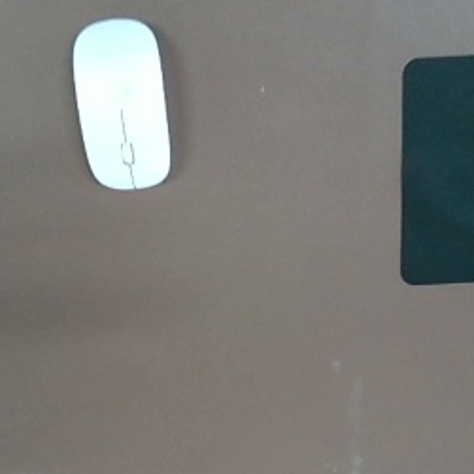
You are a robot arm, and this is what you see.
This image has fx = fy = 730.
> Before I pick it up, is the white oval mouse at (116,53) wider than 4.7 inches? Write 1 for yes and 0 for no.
0
